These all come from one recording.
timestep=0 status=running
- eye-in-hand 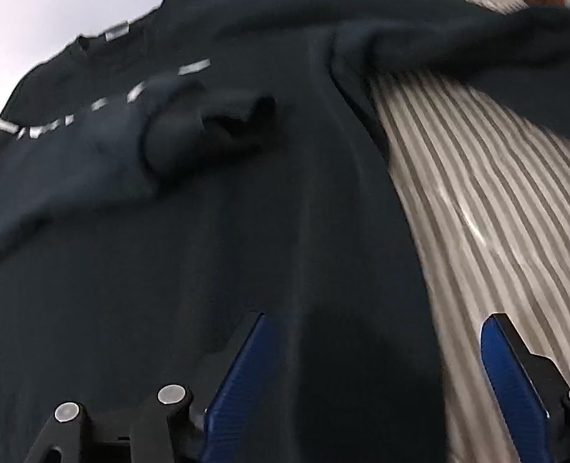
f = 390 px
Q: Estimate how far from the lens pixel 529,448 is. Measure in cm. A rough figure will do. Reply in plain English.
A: Approximately 6 centimetres.
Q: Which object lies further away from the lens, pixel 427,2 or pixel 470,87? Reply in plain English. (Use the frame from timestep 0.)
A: It would be pixel 427,2.
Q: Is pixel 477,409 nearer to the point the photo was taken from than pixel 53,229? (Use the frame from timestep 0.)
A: Yep.
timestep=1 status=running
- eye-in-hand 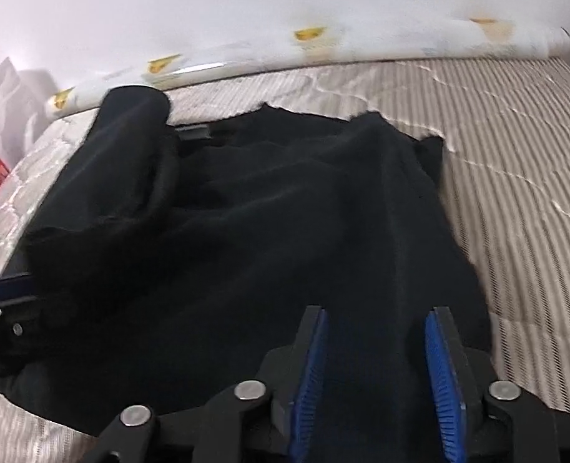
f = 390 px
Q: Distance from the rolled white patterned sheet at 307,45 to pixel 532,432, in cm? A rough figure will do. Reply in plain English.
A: They're about 51 centimetres apart.
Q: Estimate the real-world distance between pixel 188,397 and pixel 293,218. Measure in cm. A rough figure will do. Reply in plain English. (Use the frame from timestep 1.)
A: Around 12 centimetres.
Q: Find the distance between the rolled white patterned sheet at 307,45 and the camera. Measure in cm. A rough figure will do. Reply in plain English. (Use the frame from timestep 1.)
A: Approximately 47 centimetres.
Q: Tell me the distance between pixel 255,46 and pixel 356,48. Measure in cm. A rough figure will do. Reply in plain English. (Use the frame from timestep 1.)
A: 15 centimetres or so.
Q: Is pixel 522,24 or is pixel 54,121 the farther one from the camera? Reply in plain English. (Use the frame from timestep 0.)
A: Looks like pixel 54,121.
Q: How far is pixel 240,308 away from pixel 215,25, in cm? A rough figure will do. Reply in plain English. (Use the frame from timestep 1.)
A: It comes to 49 centimetres.
